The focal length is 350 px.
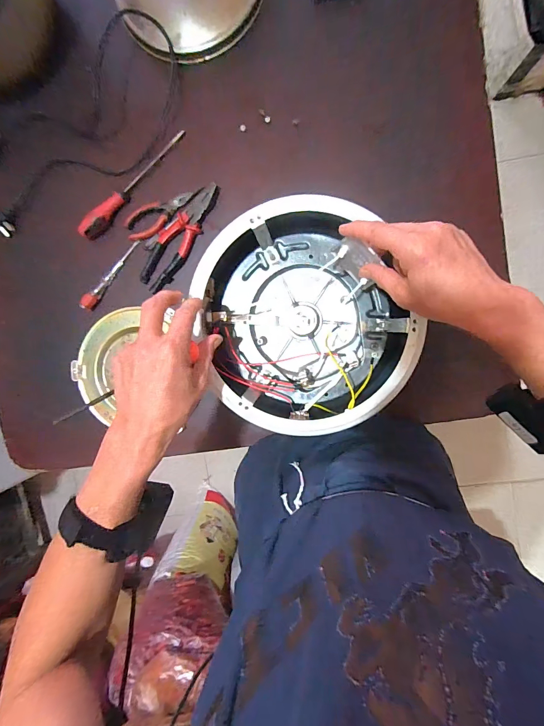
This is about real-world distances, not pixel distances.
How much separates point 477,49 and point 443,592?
0.746 metres

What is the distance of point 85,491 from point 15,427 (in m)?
0.524

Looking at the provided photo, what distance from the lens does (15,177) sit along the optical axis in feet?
2.067

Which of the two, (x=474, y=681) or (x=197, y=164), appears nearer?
(x=474, y=681)

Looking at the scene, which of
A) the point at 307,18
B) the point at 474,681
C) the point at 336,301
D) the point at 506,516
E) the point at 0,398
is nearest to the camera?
the point at 474,681

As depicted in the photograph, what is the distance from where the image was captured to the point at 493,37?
1097 millimetres

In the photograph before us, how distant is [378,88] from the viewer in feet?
1.888

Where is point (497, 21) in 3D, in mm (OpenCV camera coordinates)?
(689, -1044, 1061)

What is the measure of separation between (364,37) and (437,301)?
525 mm

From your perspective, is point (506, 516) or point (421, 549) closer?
point (421, 549)

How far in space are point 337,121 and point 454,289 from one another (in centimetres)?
44.9

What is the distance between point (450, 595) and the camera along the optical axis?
0.750 feet

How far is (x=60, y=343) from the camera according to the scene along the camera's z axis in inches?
28.81

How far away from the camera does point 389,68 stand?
1.860 ft

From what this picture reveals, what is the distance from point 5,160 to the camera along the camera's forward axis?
0.622 meters

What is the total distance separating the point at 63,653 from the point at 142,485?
146 millimetres

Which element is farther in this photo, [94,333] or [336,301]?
[94,333]

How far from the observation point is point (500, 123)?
1.197 metres

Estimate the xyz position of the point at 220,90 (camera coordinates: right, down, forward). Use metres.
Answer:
(-0.086, -0.456, 0.582)

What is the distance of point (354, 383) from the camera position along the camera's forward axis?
46.1 cm

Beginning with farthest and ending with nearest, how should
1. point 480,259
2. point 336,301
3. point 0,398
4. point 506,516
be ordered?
point 506,516
point 0,398
point 336,301
point 480,259

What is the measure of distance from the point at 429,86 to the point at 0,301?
0.849 m

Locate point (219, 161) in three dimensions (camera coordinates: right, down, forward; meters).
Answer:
(-0.090, -0.347, 0.599)
